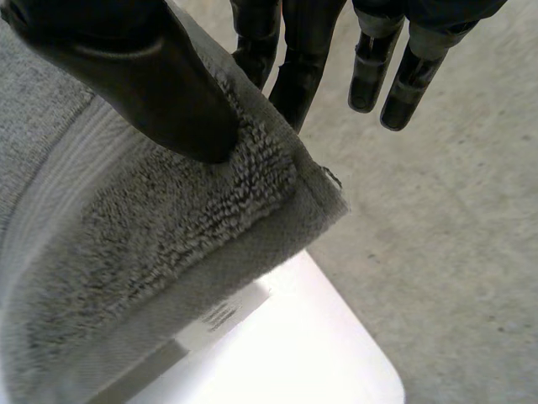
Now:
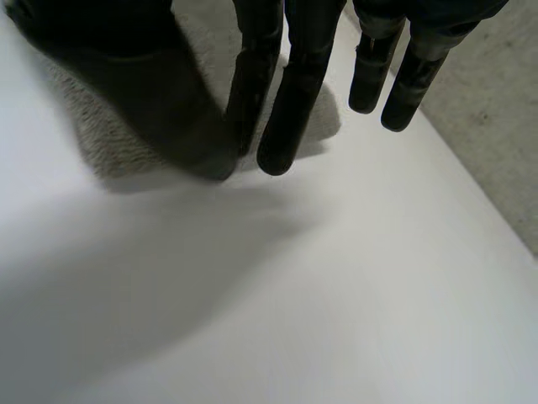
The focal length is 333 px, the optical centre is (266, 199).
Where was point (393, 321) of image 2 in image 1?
[167, 385]
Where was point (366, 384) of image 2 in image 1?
out of view
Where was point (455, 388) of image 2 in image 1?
out of view
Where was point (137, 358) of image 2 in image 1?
out of view
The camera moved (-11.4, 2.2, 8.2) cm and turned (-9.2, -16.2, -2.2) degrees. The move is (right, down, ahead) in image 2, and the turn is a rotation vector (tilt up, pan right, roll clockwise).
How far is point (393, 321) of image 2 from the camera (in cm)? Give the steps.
Match in image 1: (167, 385)
Lens distortion: small
Without the rotation = (167, 385) rotated by (9.2, 16.2, 2.2) degrees = (262, 312)
Shift in x = 262 - 393 = -131 px
Pixels from centre = 262 - 266 = -4 px
Depth = (focal length × move right - pixels from centre × move ahead) / shift = (333 × (-11.4) - (-4) × 8.2) / (-131) = (-3796.2 - (-32.8)) / (-131) = -3763.4 / (-131) = 28.7 cm
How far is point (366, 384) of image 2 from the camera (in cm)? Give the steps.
Match in image 1: out of view, so can't triangulate
Estimated depth ≈ 24.0 cm
